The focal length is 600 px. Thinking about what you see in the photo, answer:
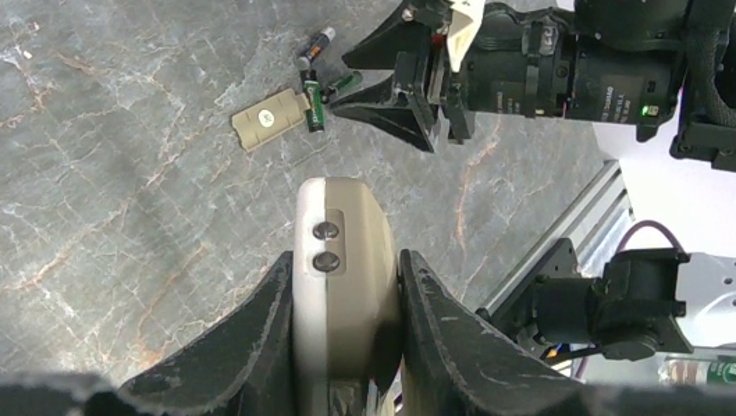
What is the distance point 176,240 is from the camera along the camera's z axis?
1.091ft

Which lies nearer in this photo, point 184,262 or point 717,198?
point 184,262

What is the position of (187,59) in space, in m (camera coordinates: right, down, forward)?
(-0.106, -0.087, 0.347)

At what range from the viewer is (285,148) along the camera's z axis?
1.296 ft

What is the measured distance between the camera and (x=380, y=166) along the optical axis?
1.515ft

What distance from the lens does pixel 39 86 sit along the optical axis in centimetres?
28.6

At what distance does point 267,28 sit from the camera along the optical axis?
39.3cm

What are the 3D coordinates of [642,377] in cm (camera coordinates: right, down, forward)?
(32.6, 20.2, 72.5)

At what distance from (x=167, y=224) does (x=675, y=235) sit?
70.7 centimetres

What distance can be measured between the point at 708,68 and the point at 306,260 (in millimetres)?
251

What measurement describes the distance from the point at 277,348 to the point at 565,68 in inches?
10.78

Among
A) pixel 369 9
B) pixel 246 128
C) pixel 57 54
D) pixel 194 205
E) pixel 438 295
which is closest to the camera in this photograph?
pixel 438 295

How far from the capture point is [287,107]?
0.398 metres

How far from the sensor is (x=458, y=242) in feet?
1.728

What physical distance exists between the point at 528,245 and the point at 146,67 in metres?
0.419

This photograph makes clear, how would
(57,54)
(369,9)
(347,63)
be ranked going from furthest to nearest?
(369,9) → (347,63) → (57,54)

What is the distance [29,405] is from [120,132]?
1.008 feet

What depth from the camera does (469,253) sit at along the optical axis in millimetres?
537

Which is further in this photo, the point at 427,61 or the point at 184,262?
the point at 184,262

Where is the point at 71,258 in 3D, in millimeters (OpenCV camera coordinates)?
(-145, 24, 291)

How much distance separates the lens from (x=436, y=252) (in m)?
0.503

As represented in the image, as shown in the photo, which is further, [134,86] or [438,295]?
[134,86]

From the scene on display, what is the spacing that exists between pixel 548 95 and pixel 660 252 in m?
0.264
